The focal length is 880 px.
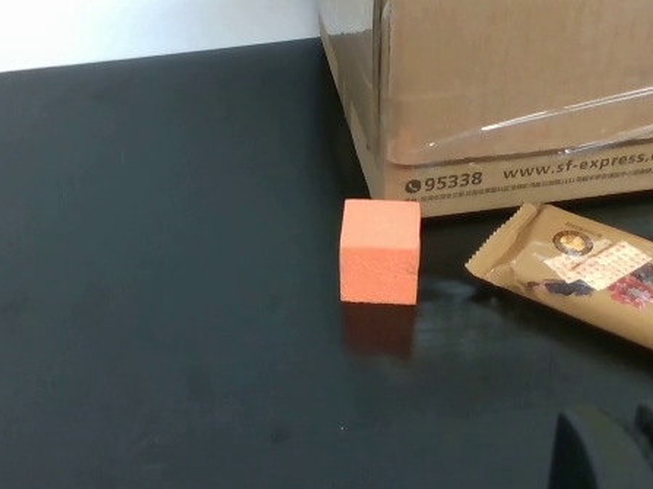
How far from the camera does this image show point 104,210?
46.8 cm

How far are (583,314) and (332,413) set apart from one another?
12.1cm

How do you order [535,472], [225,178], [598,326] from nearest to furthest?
[535,472], [598,326], [225,178]

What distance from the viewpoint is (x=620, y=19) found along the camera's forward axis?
0.39m

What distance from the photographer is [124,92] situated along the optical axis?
0.56 m

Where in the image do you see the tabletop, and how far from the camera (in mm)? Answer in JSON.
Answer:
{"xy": [104, 321], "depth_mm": 406}

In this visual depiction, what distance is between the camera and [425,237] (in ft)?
1.47

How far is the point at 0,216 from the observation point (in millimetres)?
466

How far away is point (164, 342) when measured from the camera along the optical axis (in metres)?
0.40

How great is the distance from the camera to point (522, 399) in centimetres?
37.1

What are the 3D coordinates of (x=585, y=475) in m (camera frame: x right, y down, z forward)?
(0.028, 0.025, 0.099)

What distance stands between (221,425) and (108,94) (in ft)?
0.91

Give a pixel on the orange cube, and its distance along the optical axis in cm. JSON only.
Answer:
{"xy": [380, 250], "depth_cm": 39.2}

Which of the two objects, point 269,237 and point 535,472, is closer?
point 535,472

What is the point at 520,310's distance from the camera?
410 mm

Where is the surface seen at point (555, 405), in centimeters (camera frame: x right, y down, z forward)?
(9.3, 6.6, 36.9)

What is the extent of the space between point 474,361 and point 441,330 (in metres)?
0.02

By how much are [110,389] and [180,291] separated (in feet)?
0.21

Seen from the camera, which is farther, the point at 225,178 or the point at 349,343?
the point at 225,178
